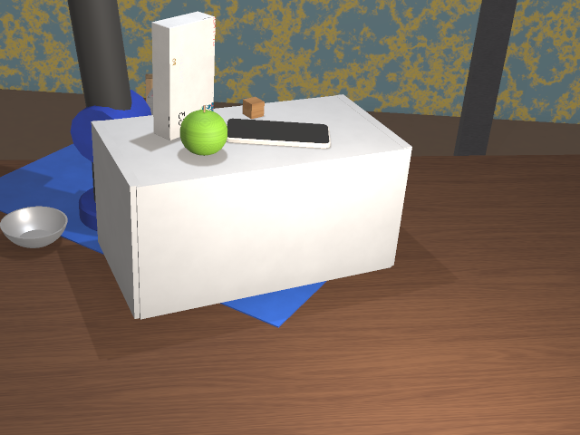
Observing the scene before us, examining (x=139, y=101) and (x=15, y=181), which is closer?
(x=139, y=101)

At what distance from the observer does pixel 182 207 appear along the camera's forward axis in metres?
1.108

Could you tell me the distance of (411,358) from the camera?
1.138 metres

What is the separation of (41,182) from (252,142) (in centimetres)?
51.1

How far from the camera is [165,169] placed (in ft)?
3.658

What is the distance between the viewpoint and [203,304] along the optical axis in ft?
3.953

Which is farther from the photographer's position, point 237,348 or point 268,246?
point 268,246

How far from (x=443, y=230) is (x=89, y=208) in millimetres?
622

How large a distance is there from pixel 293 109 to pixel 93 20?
0.342 m

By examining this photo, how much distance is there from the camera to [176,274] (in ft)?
3.798

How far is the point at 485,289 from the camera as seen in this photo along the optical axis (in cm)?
130.1

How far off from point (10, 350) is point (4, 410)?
11.8 centimetres

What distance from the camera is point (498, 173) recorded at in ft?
5.514

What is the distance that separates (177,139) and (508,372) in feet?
1.905

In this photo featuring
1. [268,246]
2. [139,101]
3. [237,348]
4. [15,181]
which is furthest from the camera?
[15,181]

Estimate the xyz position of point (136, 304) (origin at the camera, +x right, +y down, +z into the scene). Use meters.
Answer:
(-0.219, 0.125, 1.158)

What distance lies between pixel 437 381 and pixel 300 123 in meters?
0.443

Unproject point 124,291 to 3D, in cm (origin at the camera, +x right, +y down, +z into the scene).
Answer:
(-24.5, 11.0, 120.4)

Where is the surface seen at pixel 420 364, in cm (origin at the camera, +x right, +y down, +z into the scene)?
(18.2, 20.4, 112.7)

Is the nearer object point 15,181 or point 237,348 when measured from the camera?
point 237,348

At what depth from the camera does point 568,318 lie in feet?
4.092

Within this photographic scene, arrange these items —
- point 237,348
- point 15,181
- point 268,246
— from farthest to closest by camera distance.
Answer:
point 15,181, point 268,246, point 237,348

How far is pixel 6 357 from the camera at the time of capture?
1.082 m
